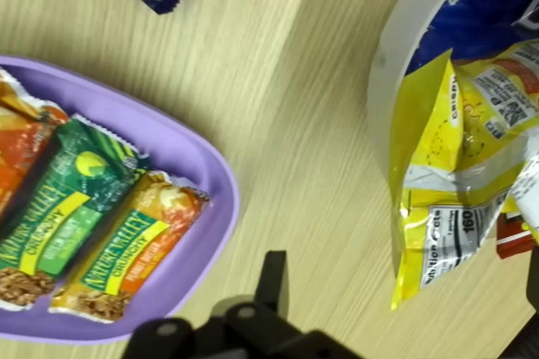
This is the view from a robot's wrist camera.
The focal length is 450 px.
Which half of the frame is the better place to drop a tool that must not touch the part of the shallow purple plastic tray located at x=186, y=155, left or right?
right
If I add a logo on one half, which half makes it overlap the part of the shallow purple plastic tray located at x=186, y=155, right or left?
left
